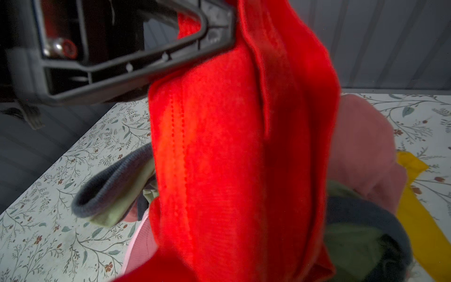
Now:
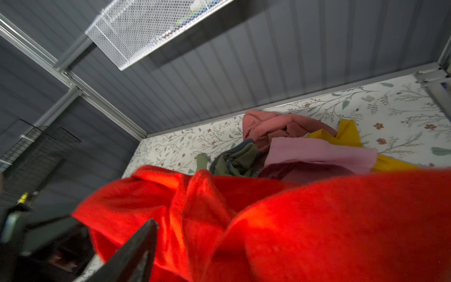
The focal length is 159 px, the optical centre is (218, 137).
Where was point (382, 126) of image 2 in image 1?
out of view
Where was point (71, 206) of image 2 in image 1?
moved
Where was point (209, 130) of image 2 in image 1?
hidden
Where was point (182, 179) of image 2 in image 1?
moved
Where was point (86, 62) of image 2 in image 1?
out of view
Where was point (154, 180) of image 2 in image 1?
moved
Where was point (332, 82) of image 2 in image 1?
[391, 81]
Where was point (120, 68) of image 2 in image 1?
out of view
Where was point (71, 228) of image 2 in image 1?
moved
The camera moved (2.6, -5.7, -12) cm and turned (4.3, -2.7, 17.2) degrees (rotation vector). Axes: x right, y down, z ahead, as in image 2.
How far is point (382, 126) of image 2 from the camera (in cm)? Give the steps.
Match in image 1: out of view, so can't triangulate
Estimated depth ≈ 36.5 cm
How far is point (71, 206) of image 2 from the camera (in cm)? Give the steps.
Match in image 1: it moved, so can't triangulate
Estimated depth ≈ 16.0 cm
